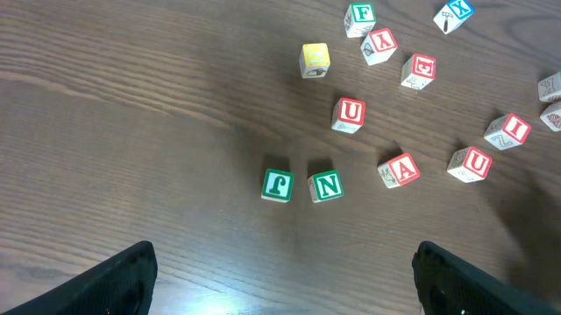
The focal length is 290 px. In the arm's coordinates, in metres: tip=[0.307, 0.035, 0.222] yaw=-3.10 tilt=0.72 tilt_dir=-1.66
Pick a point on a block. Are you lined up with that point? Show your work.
Block: at (507, 132)
Where the gripper would land if lowered straight down: (257, 240)
Error right in the picture: about 0.301 m
Error up in the picture: about 0.128 m
Picture right, in the arm's axes = (cos(yaw), sin(yaw)) = (cos(-3.10), sin(-3.10)) = (-0.999, -0.042)
Picture up, in the arm's axes = (-sin(yaw), cos(yaw)) = (0.042, -0.999)
Move = error right * picture right + error up * picture up = 0.301 * (-0.999, -0.042) + 0.128 * (0.042, -0.999) = (-0.295, -0.141) m
Goal = tip + move = (0.307, 0.035) + (-0.295, -0.141) = (0.012, -0.106) m
Distance to move = sqrt((-0.295)^2 + (-0.141)^2) = 0.327 m
Lined up (within 0.02 m)? 0.327 >= 0.02, so no
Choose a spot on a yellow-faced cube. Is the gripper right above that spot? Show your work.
Yellow-faced cube: at (314, 60)
Where the gripper would land if lowered straight down: (257, 240)
Error right in the picture: about 0.063 m
Error up in the picture: about 0.211 m
Picture right, in the arm's axes = (cos(yaw), sin(yaw)) = (cos(-3.10), sin(-3.10)) = (-0.999, -0.042)
Picture up, in the arm's axes = (-sin(yaw), cos(yaw)) = (0.042, -0.999)
Move = error right * picture right + error up * picture up = 0.063 * (-0.999, -0.042) + 0.211 * (0.042, -0.999) = (-0.054, -0.213) m
Goal = tip + move = (0.307, 0.035) + (-0.054, -0.213) = (0.253, -0.178) m
Distance to move = sqrt((-0.054)^2 + (-0.213)^2) = 0.220 m
Lined up (within 0.02 m)? 0.220 >= 0.02, so no
